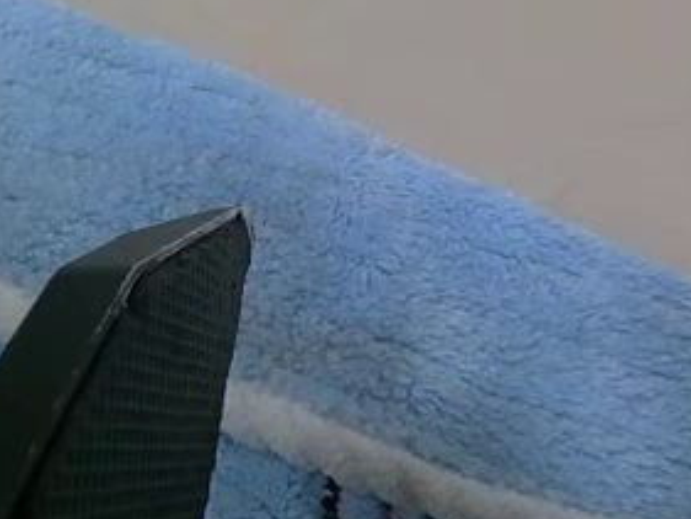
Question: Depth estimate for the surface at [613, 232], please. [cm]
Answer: Looks like 15.5 cm.

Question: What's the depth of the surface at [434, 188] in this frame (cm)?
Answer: Depth: 16.2 cm.

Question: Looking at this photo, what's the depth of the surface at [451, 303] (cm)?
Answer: 14.5 cm from the camera.

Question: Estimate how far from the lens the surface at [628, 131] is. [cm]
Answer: Roughly 17.7 cm.

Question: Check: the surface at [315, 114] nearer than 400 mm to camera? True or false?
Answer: true

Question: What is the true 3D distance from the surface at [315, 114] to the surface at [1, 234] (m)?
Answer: Looks like 0.056 m.

